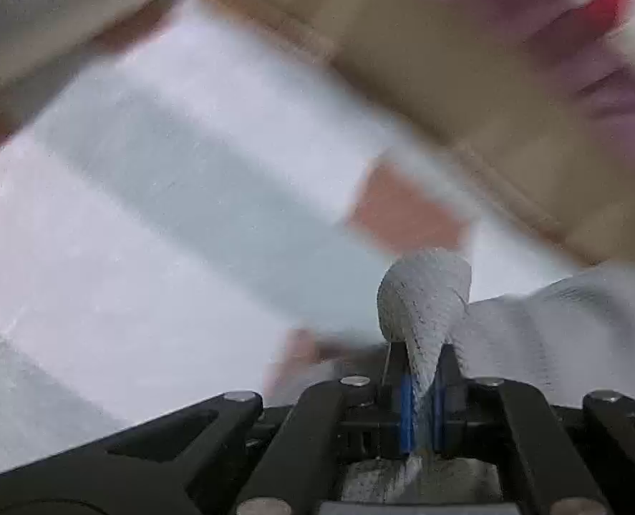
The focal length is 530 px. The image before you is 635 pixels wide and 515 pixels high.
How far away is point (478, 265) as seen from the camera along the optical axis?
28.5 cm

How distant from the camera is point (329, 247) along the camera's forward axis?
0.772 ft

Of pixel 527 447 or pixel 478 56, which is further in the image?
pixel 478 56

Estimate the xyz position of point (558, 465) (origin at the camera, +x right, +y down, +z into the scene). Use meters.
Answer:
(0.033, 0.031, 0.067)

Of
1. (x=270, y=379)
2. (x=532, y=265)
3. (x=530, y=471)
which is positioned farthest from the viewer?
(x=532, y=265)

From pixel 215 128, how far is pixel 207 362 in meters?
0.114

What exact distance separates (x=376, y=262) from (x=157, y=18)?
0.574 feet

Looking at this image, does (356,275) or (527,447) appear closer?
(527,447)

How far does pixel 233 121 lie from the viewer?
9.77 inches

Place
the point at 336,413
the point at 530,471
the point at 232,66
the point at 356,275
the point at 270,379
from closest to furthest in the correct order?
the point at 530,471 < the point at 336,413 < the point at 270,379 < the point at 356,275 < the point at 232,66

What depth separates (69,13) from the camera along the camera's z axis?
0.580 ft

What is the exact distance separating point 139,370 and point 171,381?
0.036ft

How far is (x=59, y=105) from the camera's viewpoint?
0.198 m

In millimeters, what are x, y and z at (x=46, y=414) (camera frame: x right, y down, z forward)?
(-82, 46, 139)

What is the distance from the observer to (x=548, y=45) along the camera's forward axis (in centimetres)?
26.6

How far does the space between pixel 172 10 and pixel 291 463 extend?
26.9 cm

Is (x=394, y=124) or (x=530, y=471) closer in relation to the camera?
(x=530, y=471)

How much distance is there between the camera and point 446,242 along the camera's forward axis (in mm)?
280

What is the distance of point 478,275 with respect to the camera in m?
0.279

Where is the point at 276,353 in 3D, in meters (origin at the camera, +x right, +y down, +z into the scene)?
(-0.015, 0.035, 0.191)

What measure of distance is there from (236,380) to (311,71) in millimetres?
202

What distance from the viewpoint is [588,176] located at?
32.0 cm

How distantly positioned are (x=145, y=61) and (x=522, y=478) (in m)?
0.241
